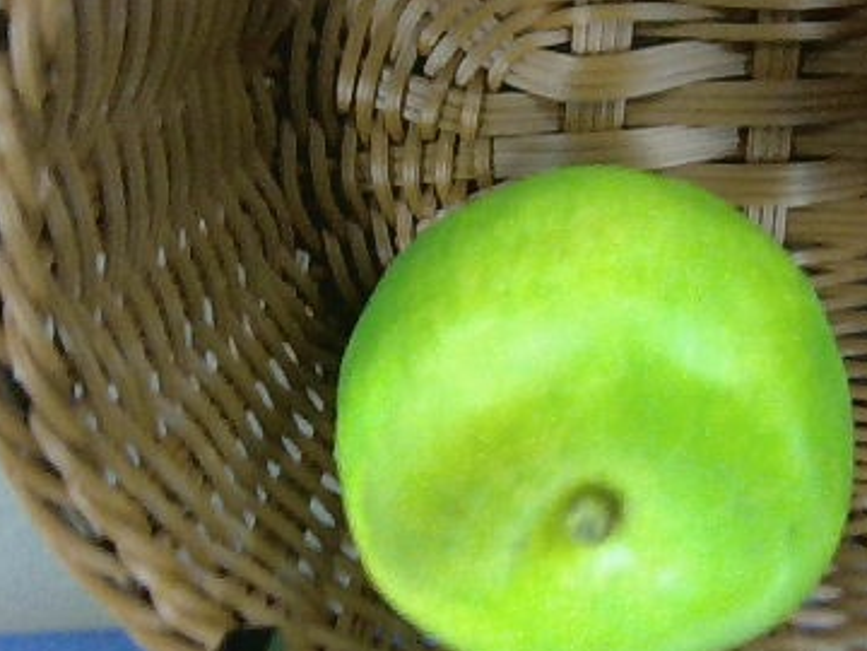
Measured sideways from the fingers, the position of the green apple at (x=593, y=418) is 0.4 cm left.
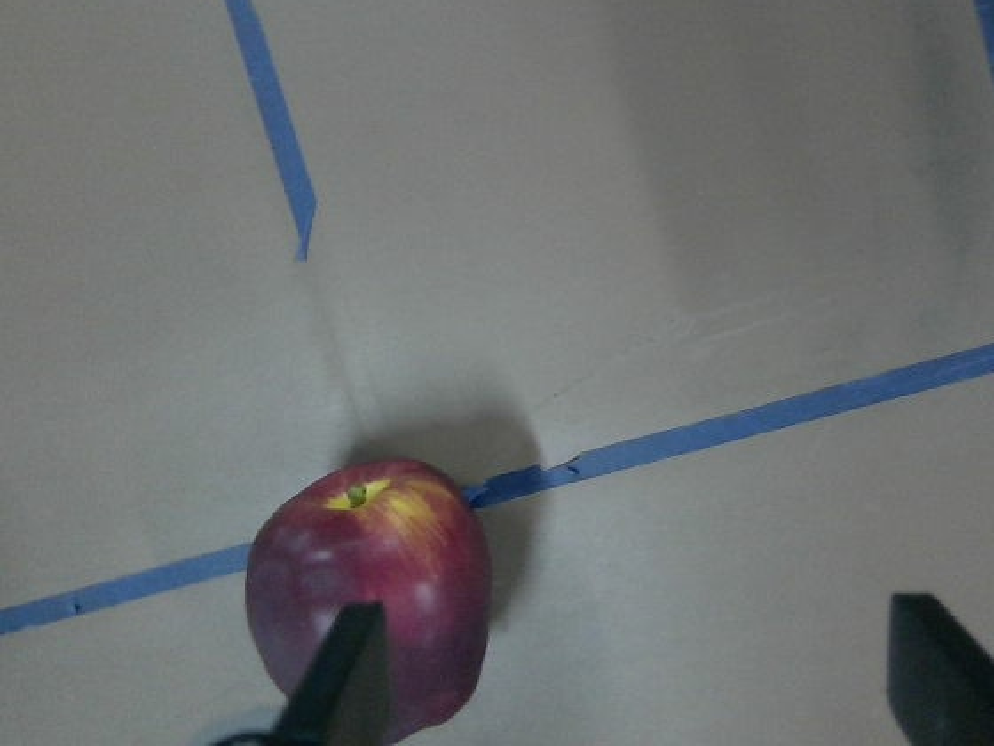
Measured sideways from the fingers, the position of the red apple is 6.7 cm left.
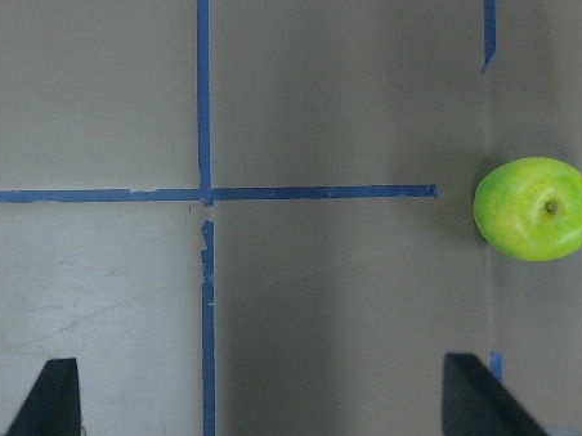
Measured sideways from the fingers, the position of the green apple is 22.3 cm right.
